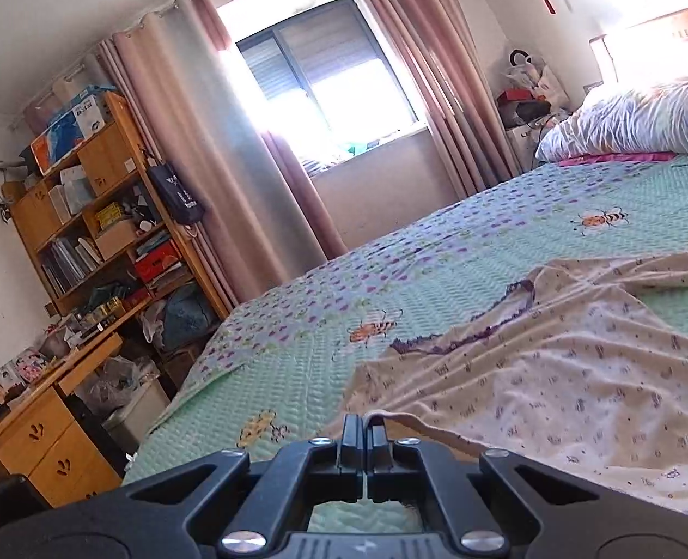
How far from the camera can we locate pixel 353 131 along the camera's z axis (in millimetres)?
3102

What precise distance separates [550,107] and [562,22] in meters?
0.587

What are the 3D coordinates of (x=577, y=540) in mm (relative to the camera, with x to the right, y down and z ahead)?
(39, 43, 50)

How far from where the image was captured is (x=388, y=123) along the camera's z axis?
3051mm

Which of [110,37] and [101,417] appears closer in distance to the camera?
[101,417]

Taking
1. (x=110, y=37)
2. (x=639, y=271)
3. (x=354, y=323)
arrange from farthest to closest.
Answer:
1. (x=110, y=37)
2. (x=354, y=323)
3. (x=639, y=271)

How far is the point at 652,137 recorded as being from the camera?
38.81 inches

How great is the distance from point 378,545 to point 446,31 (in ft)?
9.284

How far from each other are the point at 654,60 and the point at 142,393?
298.6 centimetres

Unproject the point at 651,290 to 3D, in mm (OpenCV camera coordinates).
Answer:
(431, 2, 455)

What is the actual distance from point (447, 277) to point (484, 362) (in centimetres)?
41.6

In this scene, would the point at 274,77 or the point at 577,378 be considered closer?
the point at 577,378

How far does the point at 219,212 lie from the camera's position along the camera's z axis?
2.384 metres

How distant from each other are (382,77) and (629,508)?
11.274ft

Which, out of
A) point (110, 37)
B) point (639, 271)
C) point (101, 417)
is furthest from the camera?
point (110, 37)

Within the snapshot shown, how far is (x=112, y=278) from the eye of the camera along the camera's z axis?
2.197 meters

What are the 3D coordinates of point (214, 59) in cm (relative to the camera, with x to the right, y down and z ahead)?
(-81.7, -139.8, 220.7)

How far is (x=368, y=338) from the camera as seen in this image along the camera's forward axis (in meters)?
0.795

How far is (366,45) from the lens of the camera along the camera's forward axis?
3.000 m

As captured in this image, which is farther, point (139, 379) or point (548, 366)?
point (139, 379)

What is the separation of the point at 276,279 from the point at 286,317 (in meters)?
1.175

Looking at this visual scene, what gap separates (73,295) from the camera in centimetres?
214.5

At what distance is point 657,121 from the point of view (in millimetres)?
932
